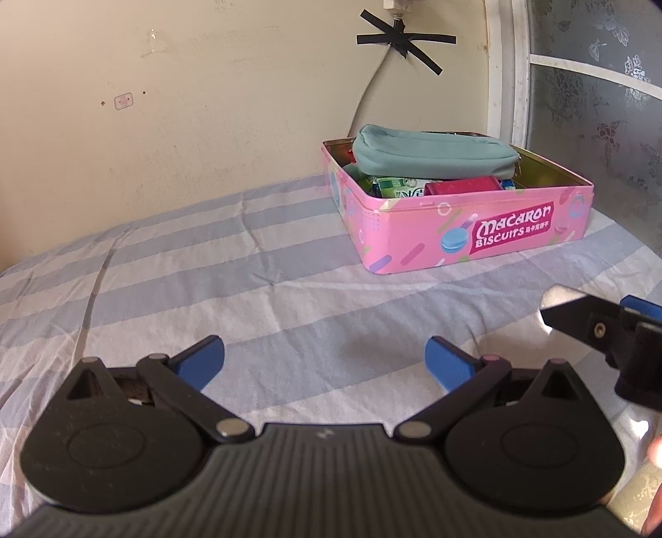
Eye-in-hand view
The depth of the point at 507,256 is 27.5 cm.
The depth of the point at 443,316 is 22.5 cm.
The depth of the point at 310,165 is 54.5 cm.
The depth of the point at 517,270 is 25.7 cm.
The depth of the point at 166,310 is 26.0 cm.
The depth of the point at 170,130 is 43.1 cm.
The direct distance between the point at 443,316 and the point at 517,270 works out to 10.6 cm.
